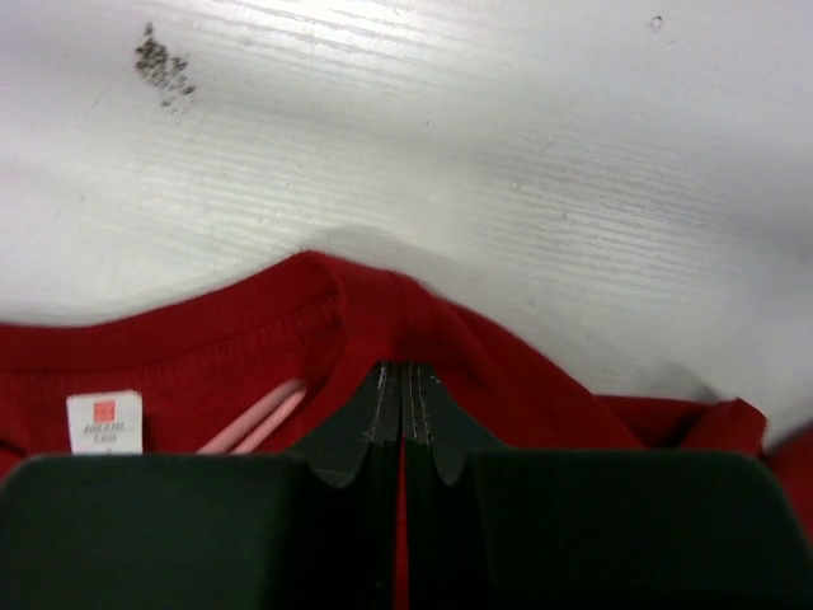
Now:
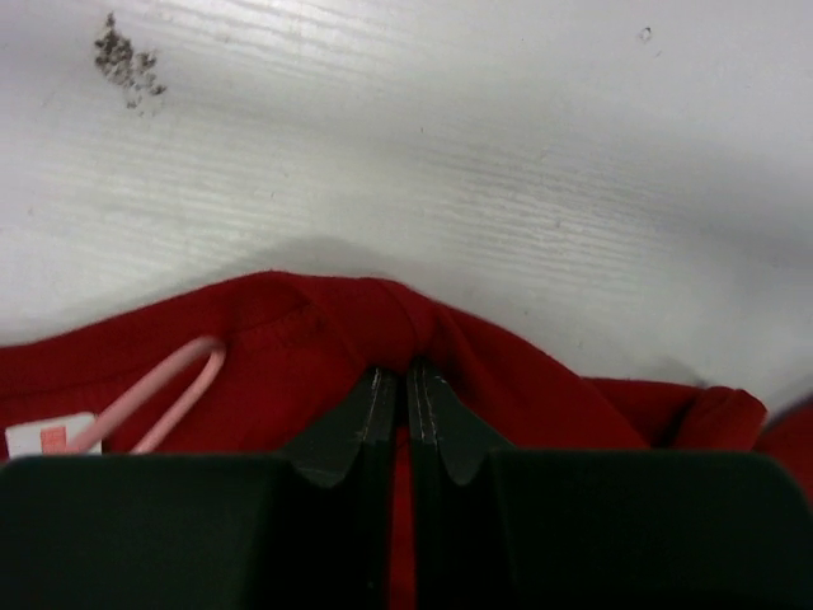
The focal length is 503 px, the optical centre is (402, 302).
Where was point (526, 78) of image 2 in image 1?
[531, 71]
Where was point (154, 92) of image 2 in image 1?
[185, 91]
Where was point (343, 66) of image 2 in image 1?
[353, 64]
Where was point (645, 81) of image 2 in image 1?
[656, 72]
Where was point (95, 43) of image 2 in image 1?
[137, 50]
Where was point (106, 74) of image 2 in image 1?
[144, 76]
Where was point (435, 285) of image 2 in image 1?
[440, 273]
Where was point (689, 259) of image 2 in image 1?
[705, 254]
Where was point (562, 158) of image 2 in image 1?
[568, 149]
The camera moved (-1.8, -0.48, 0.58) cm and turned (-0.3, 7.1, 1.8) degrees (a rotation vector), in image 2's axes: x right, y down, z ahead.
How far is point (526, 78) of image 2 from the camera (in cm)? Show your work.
In image 1: (531, 71)
Lens distortion: small
Corrected for the turn = (531, 71) rotated by (0.3, -7.1, -1.8) degrees = (459, 70)
Shift in x = 459 − 526 = -67 px
Pixels from centre = 459 − 402 = 57 px
Depth = (focal length × move right − pixels from centre × move ahead) ÷ shift = (503 × (-1.8) − 57 × 0.58) ÷ (-67) = (-905.4 − 33.06) ÷ (-67) = -938.46 ÷ (-67) = 14.0 cm
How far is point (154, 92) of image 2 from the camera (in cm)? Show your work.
In image 1: (185, 91)
Lens distortion: small
Corrected for the turn = (185, 91) rotated by (0.3, -7.1, -1.8) degrees = (99, 82)
Shift in x = 99 − 154 = -55 px
Pixels from centre = 99 − 402 = -303 px
Depth = (focal length × move right − pixels from centre × move ahead) ÷ shift = (503 × (-1.8) − (-303) × 0.58) ÷ (-55) = (-905.4 − (-175.74)) ÷ (-55) = -729.66 ÷ (-55) = 13.3 cm
